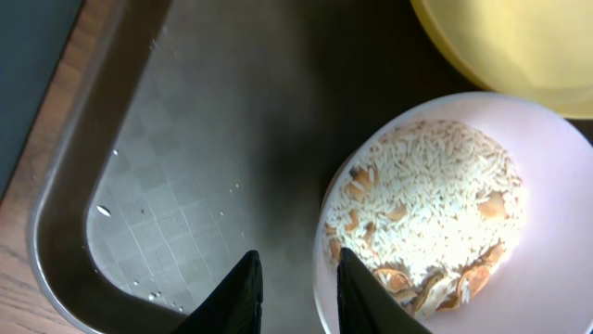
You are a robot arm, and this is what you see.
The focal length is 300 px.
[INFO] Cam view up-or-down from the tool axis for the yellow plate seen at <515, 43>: up
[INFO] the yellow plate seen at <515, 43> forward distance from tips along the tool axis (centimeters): 8.9
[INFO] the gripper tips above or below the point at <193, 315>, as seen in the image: above
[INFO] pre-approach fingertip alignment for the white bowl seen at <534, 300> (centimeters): right: 11.0, down: 4.2
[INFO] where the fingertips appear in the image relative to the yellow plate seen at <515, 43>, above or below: below
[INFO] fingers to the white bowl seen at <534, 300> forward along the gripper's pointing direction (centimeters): 2.8
